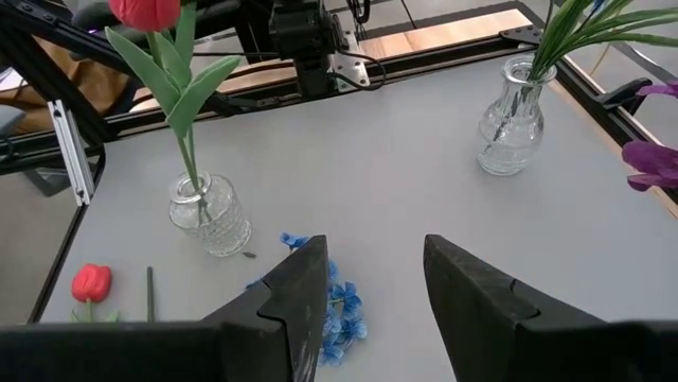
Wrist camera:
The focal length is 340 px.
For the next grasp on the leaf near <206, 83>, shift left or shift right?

left

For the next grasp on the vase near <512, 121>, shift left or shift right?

right

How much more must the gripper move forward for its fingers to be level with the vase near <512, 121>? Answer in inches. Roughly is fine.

11 in

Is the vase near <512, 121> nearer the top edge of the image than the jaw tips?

yes

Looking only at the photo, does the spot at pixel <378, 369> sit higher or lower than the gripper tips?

lower

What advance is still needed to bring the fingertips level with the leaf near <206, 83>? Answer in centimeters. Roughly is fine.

13 cm

